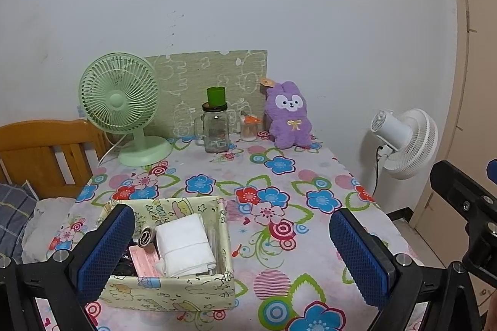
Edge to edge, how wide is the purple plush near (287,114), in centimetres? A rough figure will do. That'd be about 12 centimetres.
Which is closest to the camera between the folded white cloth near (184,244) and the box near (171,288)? The closer one is the box.
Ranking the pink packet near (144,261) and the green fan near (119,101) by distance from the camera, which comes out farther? Looks like the green fan.
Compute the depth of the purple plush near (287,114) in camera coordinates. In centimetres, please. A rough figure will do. The camera is 70 centimetres from the purple plush near (287,114).
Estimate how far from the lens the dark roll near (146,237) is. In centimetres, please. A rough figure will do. The depth is 31 centimetres.
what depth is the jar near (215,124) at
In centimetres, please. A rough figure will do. Around 67 centimetres.
